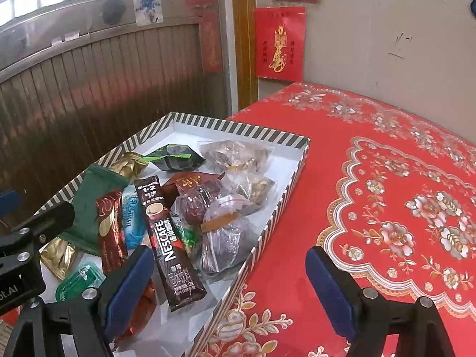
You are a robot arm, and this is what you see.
Q1. From this photo, how wide is the green packet at (171, 156)?
A1. The breadth of the green packet at (171, 156) is about 31 millimeters.

Q2. The green packet at (171, 156) — how long is it?
A2. Along its longest axis, the green packet at (171, 156) measures 72 millimeters.

Q3. Nearer to camera: the dark sachet at (183, 286), or the green packet at (171, 156)?
A3. Between the dark sachet at (183, 286) and the green packet at (171, 156), the one that comes first in depth is the dark sachet.

